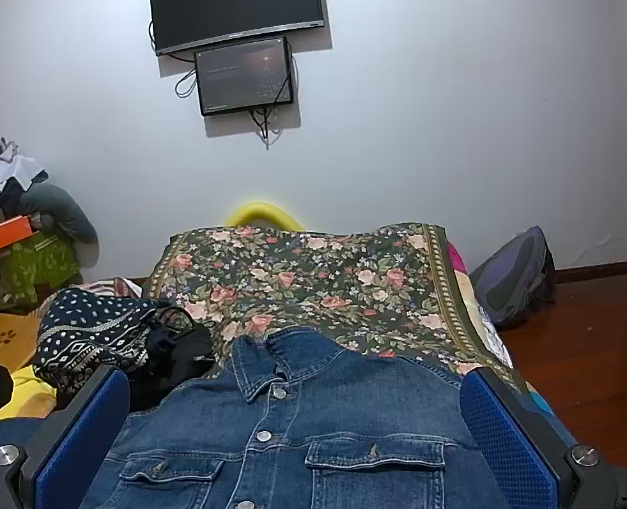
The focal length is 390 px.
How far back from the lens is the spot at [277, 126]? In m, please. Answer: Close to 1.62m.
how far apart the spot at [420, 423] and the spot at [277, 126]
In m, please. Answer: That's roughly 1.45m.
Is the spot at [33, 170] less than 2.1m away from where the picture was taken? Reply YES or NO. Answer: YES
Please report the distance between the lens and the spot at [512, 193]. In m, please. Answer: That's 1.68m.
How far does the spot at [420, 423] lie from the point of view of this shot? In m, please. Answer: About 0.39m.
